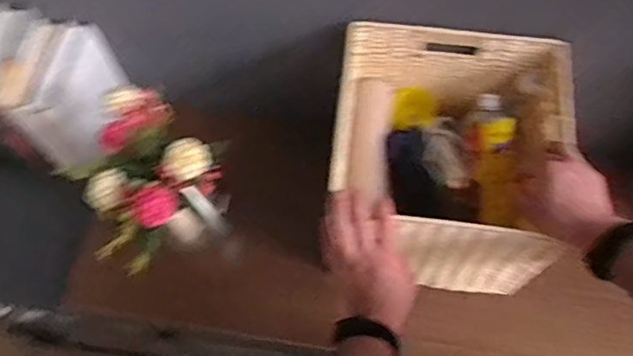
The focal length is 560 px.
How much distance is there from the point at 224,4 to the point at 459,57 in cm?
35.2

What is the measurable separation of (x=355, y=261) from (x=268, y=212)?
0.36 m

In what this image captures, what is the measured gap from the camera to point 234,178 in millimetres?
978

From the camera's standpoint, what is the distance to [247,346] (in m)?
0.96

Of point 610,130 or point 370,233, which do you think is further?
point 610,130

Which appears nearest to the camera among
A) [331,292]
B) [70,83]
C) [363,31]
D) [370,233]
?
[370,233]

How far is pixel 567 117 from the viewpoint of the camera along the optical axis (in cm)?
72.0

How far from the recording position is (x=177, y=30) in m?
0.87

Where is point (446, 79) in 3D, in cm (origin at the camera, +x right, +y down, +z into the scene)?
(19.8, -15.1, 85.8)

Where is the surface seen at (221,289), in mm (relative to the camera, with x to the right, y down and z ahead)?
(-168, 196, 992)

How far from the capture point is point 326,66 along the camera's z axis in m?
0.84

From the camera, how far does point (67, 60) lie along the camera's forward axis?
0.87 metres

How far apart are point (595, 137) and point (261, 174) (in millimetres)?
655

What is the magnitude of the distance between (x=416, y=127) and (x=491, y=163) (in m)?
0.14

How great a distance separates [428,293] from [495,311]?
11.2 centimetres

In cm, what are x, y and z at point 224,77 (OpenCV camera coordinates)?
(-14.7, -16.1, 90.1)

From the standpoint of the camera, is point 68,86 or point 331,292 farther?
point 331,292

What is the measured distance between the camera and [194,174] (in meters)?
0.68

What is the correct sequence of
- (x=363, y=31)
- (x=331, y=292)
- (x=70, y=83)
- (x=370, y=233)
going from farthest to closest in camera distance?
(x=331, y=292), (x=70, y=83), (x=363, y=31), (x=370, y=233)

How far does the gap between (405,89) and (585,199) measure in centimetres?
35.1

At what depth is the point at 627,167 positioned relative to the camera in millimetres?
1109

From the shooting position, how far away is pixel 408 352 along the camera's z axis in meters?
0.88
